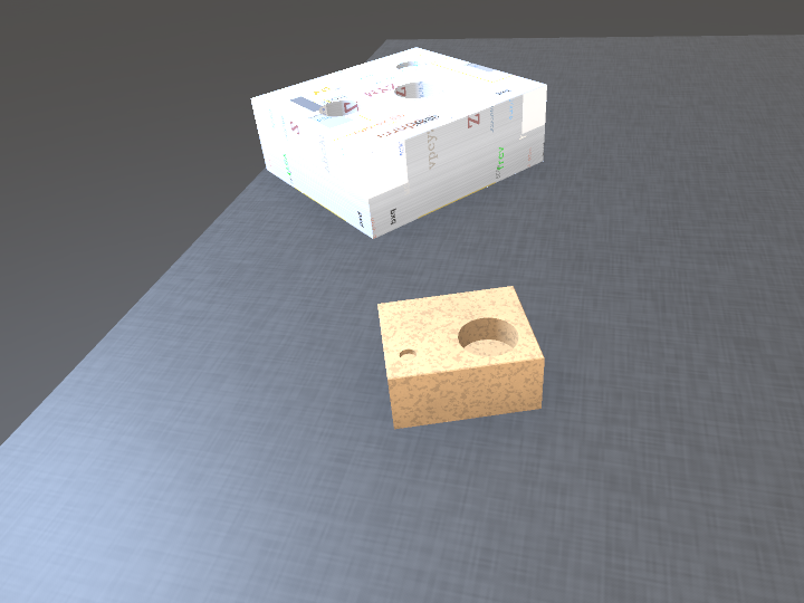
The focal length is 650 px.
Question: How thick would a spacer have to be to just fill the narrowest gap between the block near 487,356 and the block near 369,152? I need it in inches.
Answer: 5

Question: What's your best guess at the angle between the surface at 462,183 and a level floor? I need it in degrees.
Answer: 90

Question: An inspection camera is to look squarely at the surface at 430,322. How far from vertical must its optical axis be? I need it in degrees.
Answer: 0

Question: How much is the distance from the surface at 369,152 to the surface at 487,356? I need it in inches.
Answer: 8

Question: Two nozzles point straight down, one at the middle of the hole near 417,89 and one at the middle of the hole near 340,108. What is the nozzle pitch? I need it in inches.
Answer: 3

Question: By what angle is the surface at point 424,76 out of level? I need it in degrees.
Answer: 1

